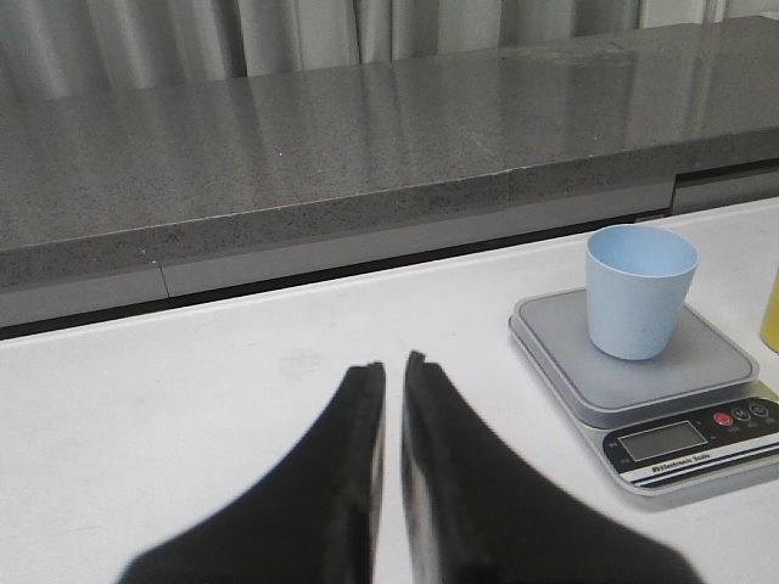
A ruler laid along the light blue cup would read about 99 mm.
